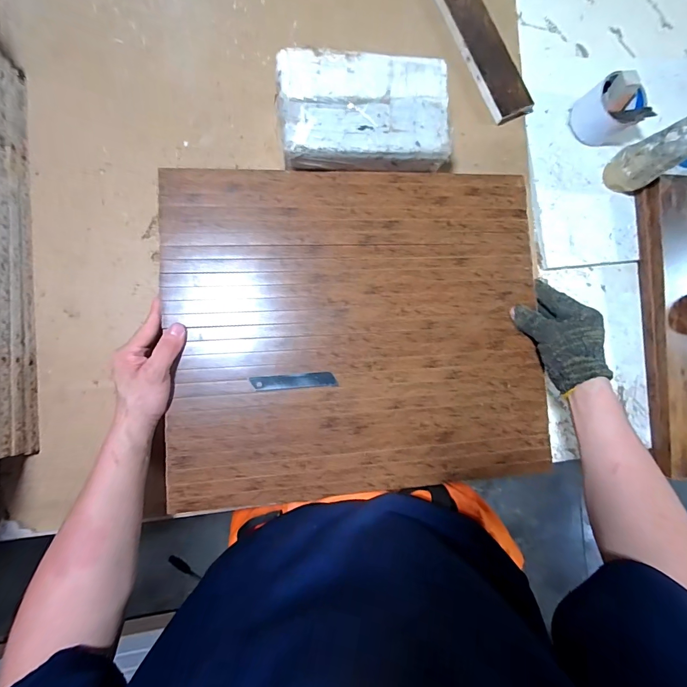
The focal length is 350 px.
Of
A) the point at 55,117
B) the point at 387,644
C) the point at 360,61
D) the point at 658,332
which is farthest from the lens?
the point at 658,332

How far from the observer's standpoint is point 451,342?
44.0 cm

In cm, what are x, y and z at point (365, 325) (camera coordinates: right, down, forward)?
(2.7, -2.2, 42.7)

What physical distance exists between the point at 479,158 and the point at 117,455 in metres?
0.600

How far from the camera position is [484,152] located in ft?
1.692

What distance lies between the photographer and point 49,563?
31.6 centimetres

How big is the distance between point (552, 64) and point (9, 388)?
0.880 meters

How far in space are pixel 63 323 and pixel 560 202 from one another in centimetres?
71.0

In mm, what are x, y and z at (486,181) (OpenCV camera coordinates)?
(187, -213, 453)

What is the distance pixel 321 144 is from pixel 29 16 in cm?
41.6

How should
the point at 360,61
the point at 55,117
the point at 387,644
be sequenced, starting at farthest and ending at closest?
the point at 55,117 → the point at 360,61 → the point at 387,644

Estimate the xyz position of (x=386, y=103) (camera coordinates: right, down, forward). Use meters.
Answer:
(0.050, -0.280, 0.401)

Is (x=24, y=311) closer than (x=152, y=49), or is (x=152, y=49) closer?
(x=24, y=311)

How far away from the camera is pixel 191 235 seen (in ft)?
1.326

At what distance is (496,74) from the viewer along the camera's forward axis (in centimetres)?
50.4

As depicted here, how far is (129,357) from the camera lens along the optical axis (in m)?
0.373

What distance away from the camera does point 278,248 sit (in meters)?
0.420

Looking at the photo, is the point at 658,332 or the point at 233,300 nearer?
the point at 233,300

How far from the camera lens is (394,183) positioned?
17.14 inches

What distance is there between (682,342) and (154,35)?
87.1cm

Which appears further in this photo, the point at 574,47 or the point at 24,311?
the point at 574,47

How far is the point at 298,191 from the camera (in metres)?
0.422

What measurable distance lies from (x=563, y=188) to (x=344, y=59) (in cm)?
37.8
